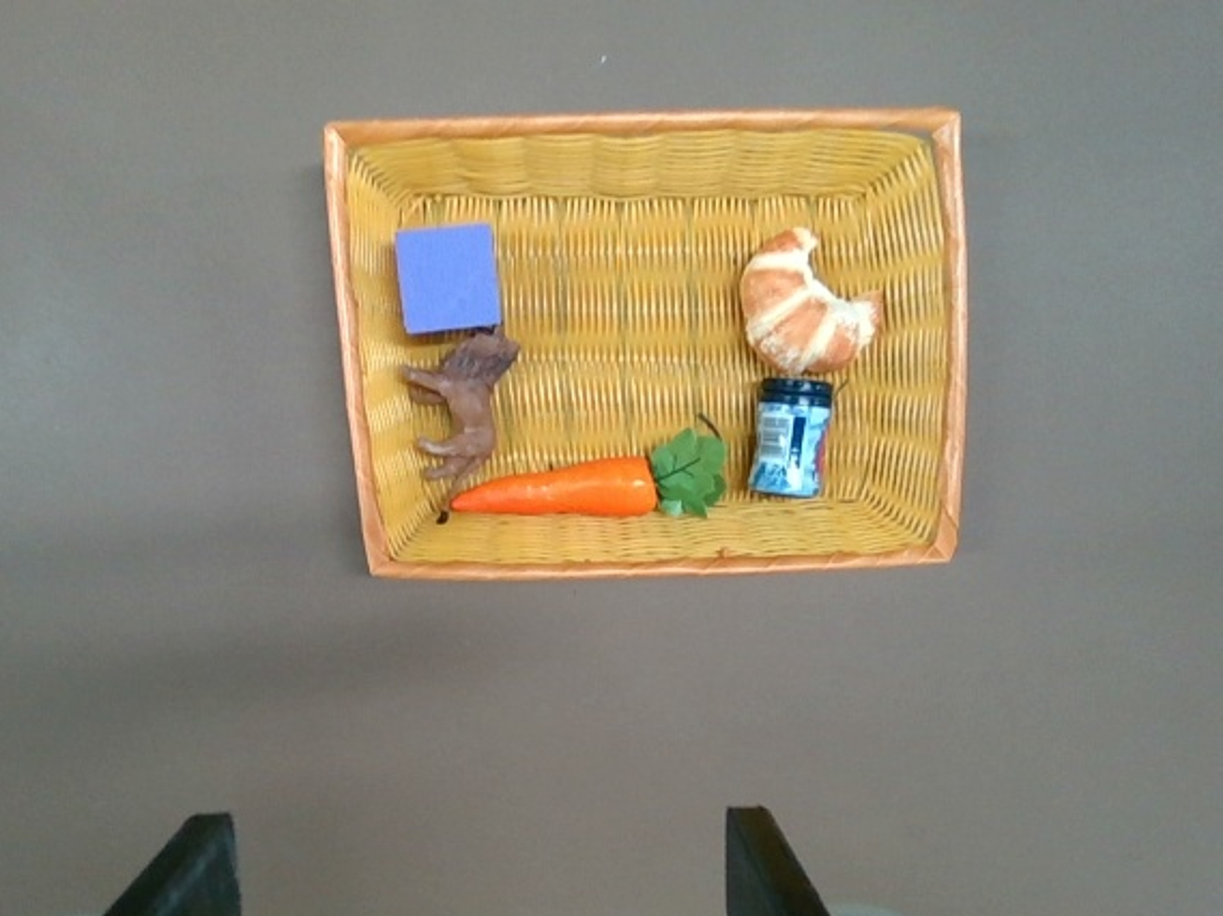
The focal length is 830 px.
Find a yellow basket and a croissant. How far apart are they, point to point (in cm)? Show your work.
Yellow basket: at (628, 220), depth ≈ 57.1 cm
Croissant: at (804, 327), depth ≈ 54.2 cm
Gap in the image plane ≈ 13.8 cm
Depth gap = 57.1 − 54.2 = 2.9 cm
Distance = √(gap in the image plane² + depth gap²) = √(13.8² + 2.9²) = 14.1 cm
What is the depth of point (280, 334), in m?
0.579
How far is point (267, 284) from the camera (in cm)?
57.4
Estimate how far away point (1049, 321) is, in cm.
58.8
